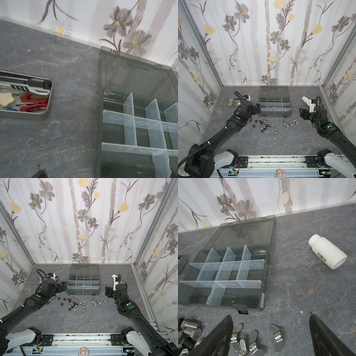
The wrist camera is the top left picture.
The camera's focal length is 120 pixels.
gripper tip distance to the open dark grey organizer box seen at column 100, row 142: 14 centimetres
